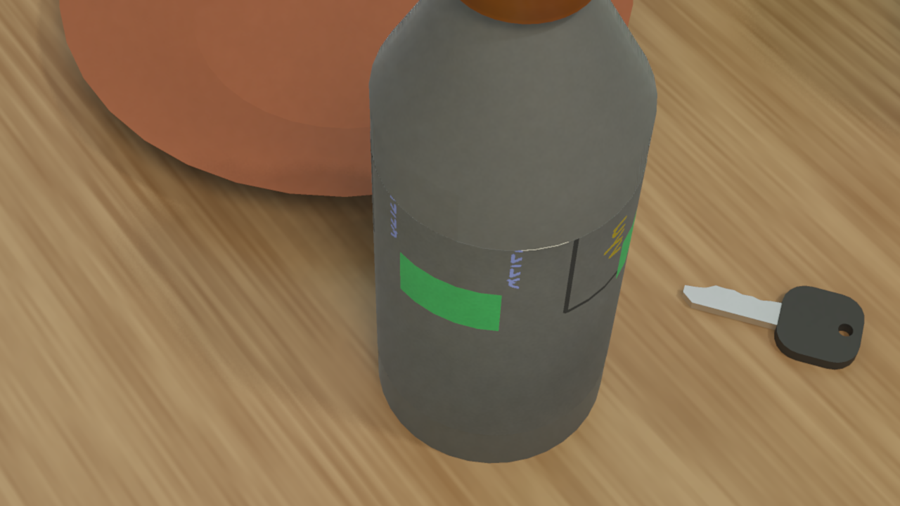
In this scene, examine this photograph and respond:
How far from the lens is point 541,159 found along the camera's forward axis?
28.4cm

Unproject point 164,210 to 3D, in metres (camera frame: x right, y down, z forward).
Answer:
(-0.080, -0.012, 0.420)

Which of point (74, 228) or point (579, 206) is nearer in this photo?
point (579, 206)

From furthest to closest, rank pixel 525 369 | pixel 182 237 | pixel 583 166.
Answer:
pixel 182 237 → pixel 525 369 → pixel 583 166

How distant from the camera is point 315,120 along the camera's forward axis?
0.435 meters

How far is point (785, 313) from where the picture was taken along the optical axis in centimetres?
40.0

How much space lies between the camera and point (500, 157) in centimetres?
28.4

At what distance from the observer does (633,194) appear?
0.310 meters

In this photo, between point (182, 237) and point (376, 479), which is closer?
point (376, 479)

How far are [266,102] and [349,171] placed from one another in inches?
1.75

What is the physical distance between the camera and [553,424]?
369 mm

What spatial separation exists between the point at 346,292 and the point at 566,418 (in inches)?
2.88

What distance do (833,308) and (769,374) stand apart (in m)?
0.027

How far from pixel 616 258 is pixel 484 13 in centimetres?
7.8

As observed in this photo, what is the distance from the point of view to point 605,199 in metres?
0.297

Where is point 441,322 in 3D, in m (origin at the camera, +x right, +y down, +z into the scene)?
(-0.002, 0.015, 0.329)

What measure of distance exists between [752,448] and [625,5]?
0.455 feet

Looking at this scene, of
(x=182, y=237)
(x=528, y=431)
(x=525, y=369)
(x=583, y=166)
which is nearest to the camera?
(x=583, y=166)

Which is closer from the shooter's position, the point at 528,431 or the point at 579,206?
the point at 579,206

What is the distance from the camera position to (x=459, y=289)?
0.315 m

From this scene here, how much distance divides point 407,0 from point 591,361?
156 mm

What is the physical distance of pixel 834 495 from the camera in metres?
0.374

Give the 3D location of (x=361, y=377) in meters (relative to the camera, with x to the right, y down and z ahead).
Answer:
(-0.023, 0.032, 0.391)
